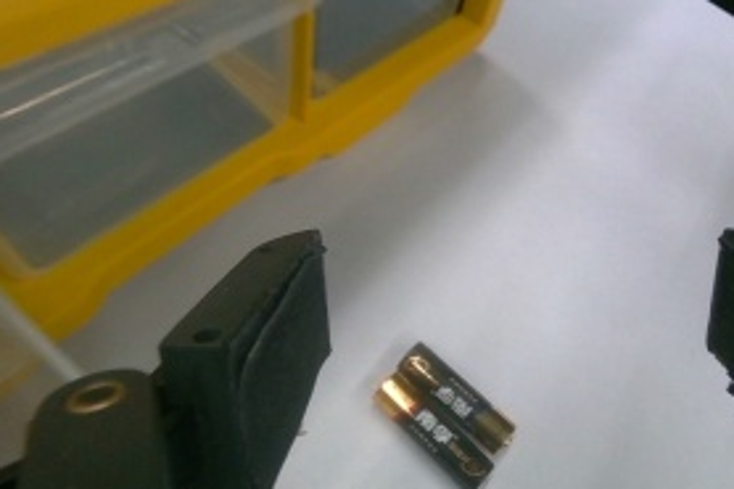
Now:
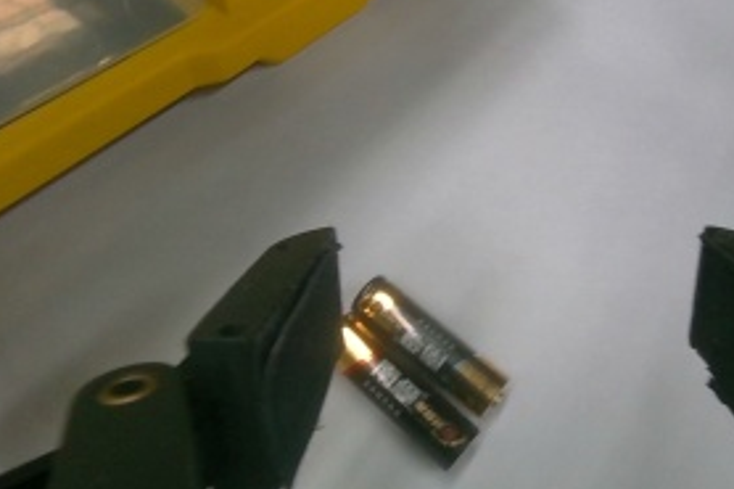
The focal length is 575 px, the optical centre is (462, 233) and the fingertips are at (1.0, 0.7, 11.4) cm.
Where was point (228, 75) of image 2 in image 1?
[297, 170]
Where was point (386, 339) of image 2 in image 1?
[426, 392]
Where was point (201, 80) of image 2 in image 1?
[278, 175]
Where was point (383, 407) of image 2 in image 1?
[424, 446]
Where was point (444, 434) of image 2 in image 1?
[470, 467]
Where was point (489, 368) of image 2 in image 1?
[502, 418]
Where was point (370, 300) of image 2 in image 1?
[413, 360]
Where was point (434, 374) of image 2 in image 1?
[461, 420]
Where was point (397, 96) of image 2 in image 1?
[427, 188]
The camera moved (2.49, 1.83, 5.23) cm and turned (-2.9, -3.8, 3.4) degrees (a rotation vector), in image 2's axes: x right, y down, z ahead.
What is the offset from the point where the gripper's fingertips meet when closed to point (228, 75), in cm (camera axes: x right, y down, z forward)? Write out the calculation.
Same point in image 1: (297, 170)
Lens distortion: small
Corrected for the turn = (297, 170) rotated by (2.9, 3.8, -3.4) degrees = (332, 150)
Parallax in x = 332 - 228 = 104 px
Pixels from centre = 332 - 462 = -130 px
Depth = (focal length * move right - pixels from centre * move ahead) / parallax = (575 * 2.49 - (-130) * 5.23) / 104 = (1431.75 - (-679.9)) / 104 = 2111.65 / 104 = 20.3 cm
Right of the camera = (x - centre x) * depth / focal length = (228 - 462) * 20.3 / 575 = -8.3 cm
Down from the camera = (y - centre y) * depth / focal length = (75 - 233) * 20.3 / 575 = -5.6 cm
From the fingertips = (right, down, depth) - fingertips = (-8.3, -5.6, 20.3) - (1.0, 0.7, 11.4) = (-9.3, -6.3, 8.9) cm
Would closing now pinch that exact spot? no
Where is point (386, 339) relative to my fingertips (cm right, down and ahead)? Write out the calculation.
Same point in image 1: (426, 392)
Lens distortion: small
Corrected for the turn = (426, 392) rotated by (2.9, 3.8, -3.4) degrees = (473, 362)
Parallax in x = 473 - 386 = 87 px
Pixels from centre = 473 - 462 = 11 px
Depth = (focal length * move right - pixels from centre * move ahead) / parallax = (575 * 2.49 - 11 * 5.23) / 87 = (1431.75 - 57.53) / 87 = 1374.22 / 87 = 15.8 cm
Right of the camera = (x - centre x) * depth / focal length = (386 - 462) * 15.8 / 575 = -2.1 cm
Down from the camera = (y - centre y) * depth / focal length = (339 - 233) * 15.8 / 575 = 2.9 cm
From the fingertips = (right, down, depth) - fingertips = (-2.1, 2.9, 15.8) - (1.0, 0.7, 11.4) = (-3.1, 2.2, 4.4) cm
Would closing now pinch that exact spot? no
